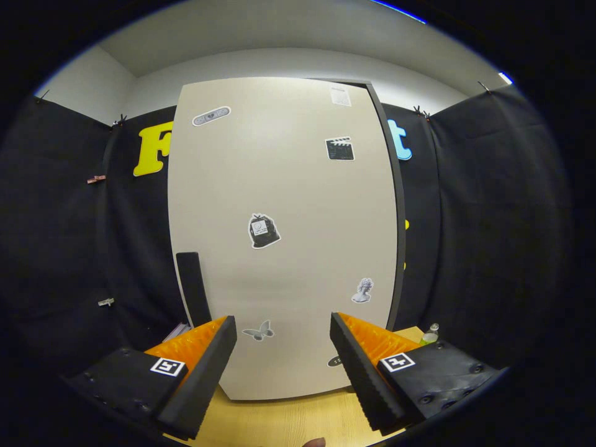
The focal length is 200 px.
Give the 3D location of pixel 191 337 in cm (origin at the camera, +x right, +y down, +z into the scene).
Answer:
(-6.7, 8.5, 9.5)

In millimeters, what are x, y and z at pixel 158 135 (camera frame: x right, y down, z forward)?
(-614, -465, 646)

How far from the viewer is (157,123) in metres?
0.646

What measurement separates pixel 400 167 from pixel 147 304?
4.227 feet

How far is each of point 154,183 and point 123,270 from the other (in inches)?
18.36

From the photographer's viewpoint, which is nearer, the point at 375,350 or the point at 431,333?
the point at 375,350

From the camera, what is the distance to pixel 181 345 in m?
0.083

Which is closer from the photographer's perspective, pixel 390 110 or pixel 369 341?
pixel 369 341

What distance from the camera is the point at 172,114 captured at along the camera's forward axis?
656mm

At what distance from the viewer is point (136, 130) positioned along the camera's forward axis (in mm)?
628

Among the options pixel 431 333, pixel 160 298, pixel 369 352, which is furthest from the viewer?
pixel 160 298

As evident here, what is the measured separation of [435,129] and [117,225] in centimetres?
158.0

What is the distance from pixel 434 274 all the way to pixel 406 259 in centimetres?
21.9

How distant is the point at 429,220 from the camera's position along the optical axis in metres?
0.756

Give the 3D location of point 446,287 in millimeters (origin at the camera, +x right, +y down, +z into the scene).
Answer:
(718, 338, 701)

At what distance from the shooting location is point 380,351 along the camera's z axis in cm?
8.3

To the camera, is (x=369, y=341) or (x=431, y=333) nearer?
(x=369, y=341)

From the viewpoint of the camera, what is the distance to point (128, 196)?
2.069 feet

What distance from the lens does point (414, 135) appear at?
0.723 m

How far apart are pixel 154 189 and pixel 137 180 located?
0.390 ft

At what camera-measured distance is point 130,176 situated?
0.632 metres

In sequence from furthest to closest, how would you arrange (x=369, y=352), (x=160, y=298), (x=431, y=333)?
(x=160, y=298) > (x=431, y=333) > (x=369, y=352)

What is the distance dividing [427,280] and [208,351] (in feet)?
3.273
